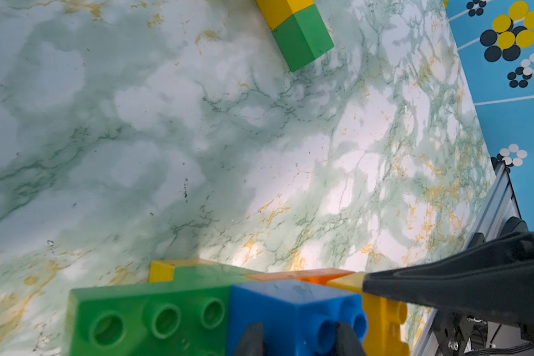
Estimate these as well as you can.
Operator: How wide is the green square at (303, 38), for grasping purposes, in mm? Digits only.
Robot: 43
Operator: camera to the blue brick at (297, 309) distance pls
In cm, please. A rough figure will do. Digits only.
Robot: 9
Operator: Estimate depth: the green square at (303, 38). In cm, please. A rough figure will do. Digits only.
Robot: 25
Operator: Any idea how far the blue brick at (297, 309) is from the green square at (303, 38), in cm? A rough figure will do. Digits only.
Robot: 22
